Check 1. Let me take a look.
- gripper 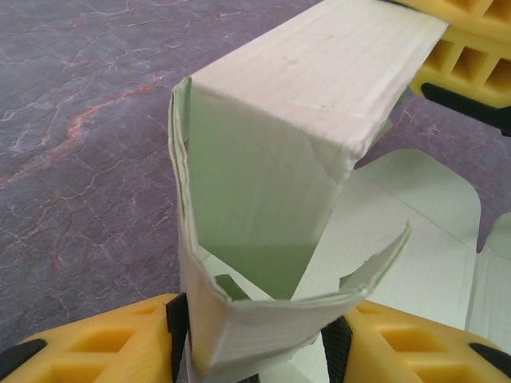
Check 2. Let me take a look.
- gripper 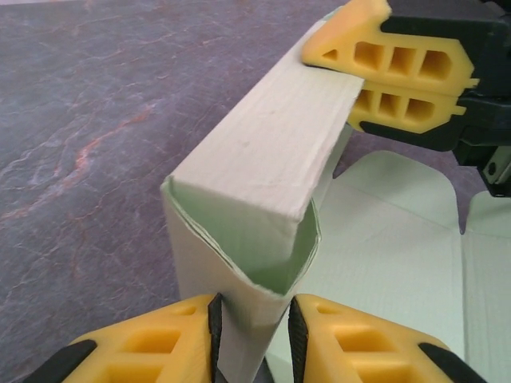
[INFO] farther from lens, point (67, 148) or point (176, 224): point (67, 148)
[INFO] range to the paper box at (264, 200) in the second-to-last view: 6.9 cm
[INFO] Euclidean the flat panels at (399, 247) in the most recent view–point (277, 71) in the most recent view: 14.3 cm
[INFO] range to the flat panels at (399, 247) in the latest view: 20.5 cm
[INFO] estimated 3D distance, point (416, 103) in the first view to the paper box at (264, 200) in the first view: 33.3 cm
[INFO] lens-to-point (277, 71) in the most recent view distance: 13.0 cm
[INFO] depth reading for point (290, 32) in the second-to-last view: 8.5 cm
